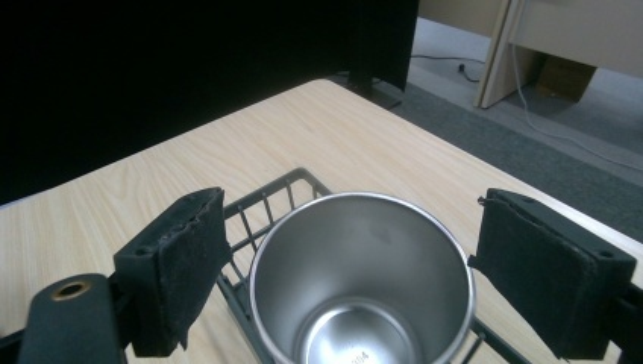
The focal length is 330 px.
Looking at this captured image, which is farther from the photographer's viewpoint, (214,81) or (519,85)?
(519,85)

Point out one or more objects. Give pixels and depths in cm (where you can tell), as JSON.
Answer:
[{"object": "black wire basket", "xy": [276, 194]}, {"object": "round polished steel cup", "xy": [363, 279], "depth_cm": 16.6}]

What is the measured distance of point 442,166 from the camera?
390 mm

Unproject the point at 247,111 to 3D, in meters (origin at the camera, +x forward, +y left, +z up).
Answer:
(0.509, 0.113, 0.108)

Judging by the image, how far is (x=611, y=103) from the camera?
1571mm

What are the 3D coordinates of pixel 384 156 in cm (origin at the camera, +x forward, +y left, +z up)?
(40.9, -7.9, 3.1)

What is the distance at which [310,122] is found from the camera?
0.48m

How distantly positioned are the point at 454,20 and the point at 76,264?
5.629 feet

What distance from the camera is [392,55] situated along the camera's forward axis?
1403 millimetres

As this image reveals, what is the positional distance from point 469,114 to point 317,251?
163.7cm

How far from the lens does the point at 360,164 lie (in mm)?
401

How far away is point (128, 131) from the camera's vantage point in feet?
3.09

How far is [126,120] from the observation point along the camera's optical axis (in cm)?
92.6

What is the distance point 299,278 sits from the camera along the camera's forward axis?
0.512 ft

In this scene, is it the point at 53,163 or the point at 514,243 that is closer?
the point at 514,243

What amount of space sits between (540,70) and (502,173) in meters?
1.69

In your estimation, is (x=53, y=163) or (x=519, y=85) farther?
(x=519, y=85)
